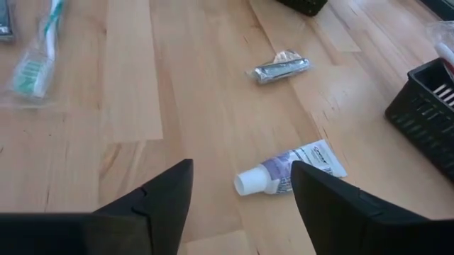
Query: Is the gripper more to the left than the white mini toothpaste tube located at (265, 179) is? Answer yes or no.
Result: Yes.
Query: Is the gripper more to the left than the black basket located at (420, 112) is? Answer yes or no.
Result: Yes.
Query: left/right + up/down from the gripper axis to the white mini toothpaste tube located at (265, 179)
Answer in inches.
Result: Right by 0.7 in, down by 1.3 in.
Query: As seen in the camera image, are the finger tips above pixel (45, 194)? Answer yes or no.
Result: Yes.
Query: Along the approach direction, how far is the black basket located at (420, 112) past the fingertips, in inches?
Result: 4.2 in.
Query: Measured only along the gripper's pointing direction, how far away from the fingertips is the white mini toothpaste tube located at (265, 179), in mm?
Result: 41 mm.
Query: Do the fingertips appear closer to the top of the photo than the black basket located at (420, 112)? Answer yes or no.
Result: No.
